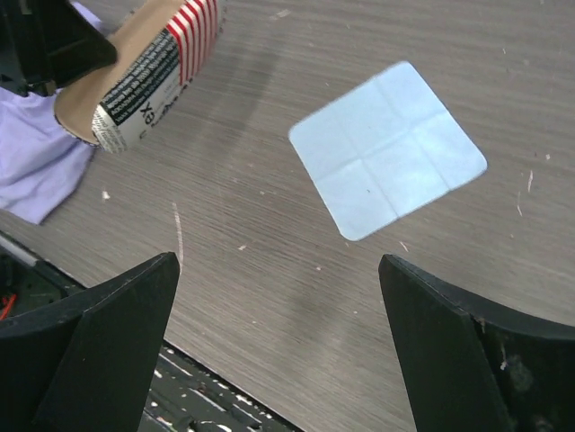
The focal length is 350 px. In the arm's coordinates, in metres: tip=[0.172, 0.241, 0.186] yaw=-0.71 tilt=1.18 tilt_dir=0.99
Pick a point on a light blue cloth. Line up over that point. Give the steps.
Light blue cloth: pixel (384, 150)
Spot straight below the gripper: (340, 295)
Error right in the picture: about 0.047 m
Error up in the picture: about 0.130 m
Picture right, in the arm's axes = (cos(yaw), sin(yaw)) = (cos(-0.71), sin(-0.71)) = (0.758, -0.652)
Picture up, in the arm's axes = (-sin(yaw), cos(yaw)) = (0.652, 0.758)
Move = error right * picture right + error up * picture up = 0.047 * (0.758, -0.652) + 0.130 * (0.652, 0.758) = (0.120, 0.068) m
Goal = tip + move = (0.172, 0.241) + (0.120, 0.068) = (0.292, 0.309) m
Distance to move = sqrt(0.120^2 + 0.068^2) = 0.138 m
Lined up already (within 0.02 m)? 0.138 >= 0.02, so no
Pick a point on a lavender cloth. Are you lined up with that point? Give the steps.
Lavender cloth: pixel (45, 161)
Spot straight below the gripper: (340, 295)
Error right in the picture: about -0.341 m
Error up in the picture: about 0.163 m
Picture right, in the arm's axes = (cos(yaw), sin(yaw)) = (cos(-0.71), sin(-0.71)) = (0.758, -0.652)
Picture up, in the arm's axes = (-sin(yaw), cos(yaw)) = (0.652, 0.758)
Move = error right * picture right + error up * picture up = -0.341 * (0.758, -0.652) + 0.163 * (0.652, 0.758) = (-0.152, 0.346) m
Goal = tip + move = (0.172, 0.241) + (-0.152, 0.346) = (0.020, 0.587) m
Distance to move = sqrt((-0.152)^2 + 0.346^2) = 0.378 m
Lined up (within 0.02 m)? 0.378 >= 0.02, so no
